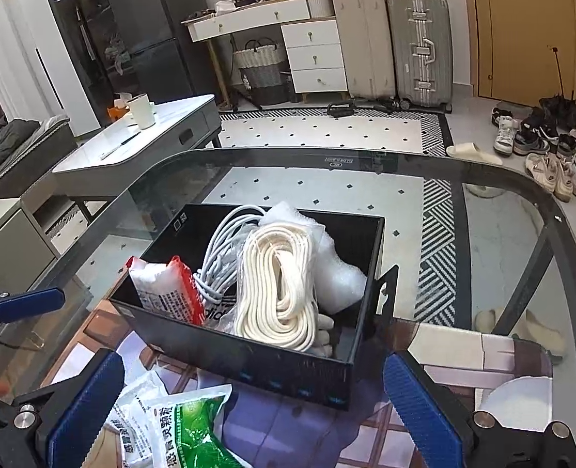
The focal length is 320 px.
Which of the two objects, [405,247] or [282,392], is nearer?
[282,392]

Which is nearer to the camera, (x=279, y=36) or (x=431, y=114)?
(x=431, y=114)

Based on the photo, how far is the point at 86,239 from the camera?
1.381ft

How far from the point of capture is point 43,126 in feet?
4.601

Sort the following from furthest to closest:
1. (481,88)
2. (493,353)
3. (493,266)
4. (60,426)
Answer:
1. (481,88)
2. (493,266)
3. (493,353)
4. (60,426)

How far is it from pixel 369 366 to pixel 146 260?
188mm

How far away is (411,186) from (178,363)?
106.5 cm

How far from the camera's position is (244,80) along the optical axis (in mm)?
2087

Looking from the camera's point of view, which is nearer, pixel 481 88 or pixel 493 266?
pixel 493 266

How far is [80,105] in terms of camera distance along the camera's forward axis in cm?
244.0

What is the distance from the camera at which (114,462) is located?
0.164 meters

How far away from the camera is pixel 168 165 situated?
0.563 m

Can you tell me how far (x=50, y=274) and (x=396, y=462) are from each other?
0.473 m

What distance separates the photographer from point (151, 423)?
178mm

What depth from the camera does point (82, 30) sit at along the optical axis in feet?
6.136

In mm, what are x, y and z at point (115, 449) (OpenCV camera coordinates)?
(-128, 162, 173)

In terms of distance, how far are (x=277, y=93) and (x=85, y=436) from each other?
217.9cm

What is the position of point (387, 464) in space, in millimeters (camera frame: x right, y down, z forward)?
(67, 140, 153)

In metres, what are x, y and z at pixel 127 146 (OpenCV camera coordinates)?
(-0.548, -0.317, 0.976)

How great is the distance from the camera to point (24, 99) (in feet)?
7.339

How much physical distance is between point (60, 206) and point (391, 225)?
5.902 ft

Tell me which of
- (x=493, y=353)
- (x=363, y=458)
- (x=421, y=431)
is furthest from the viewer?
(x=493, y=353)

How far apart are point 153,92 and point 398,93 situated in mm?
1770
